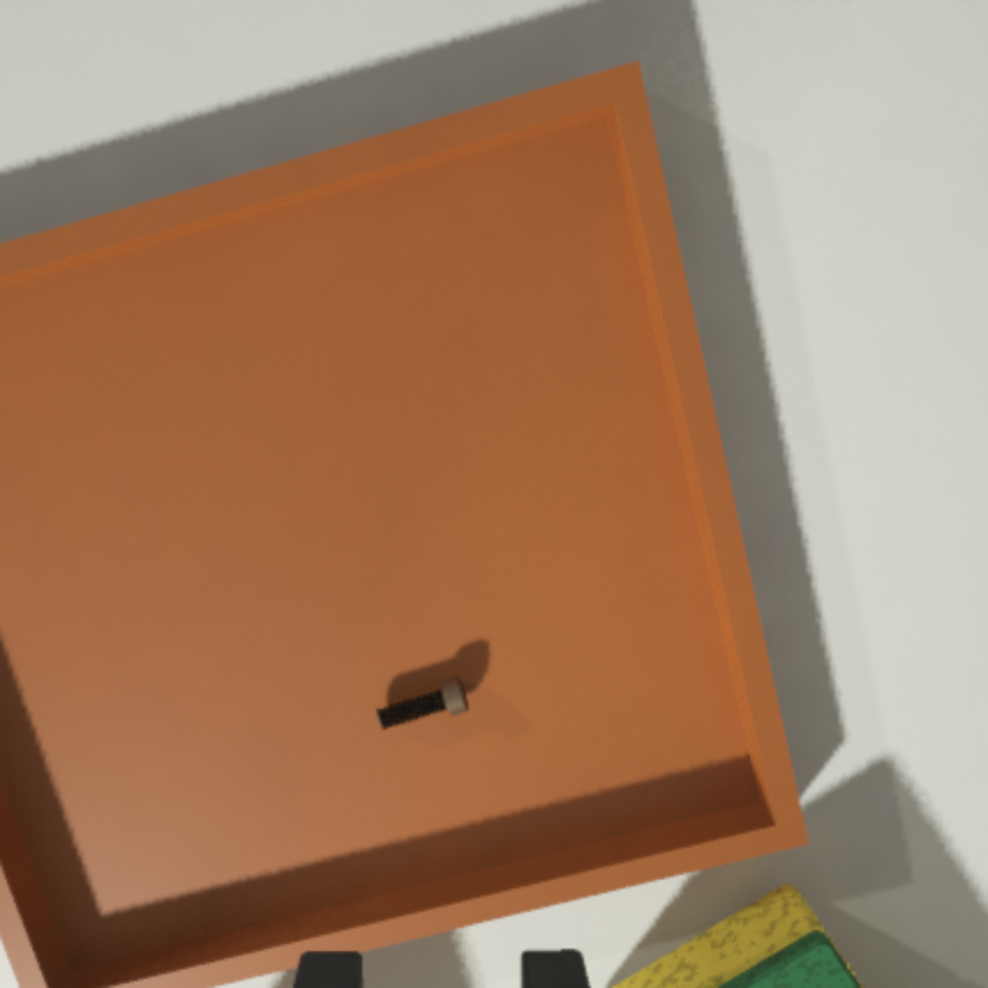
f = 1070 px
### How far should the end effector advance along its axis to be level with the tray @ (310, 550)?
12.6 centimetres

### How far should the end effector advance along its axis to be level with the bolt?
12.0 centimetres

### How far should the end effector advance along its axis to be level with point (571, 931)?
13.1 centimetres

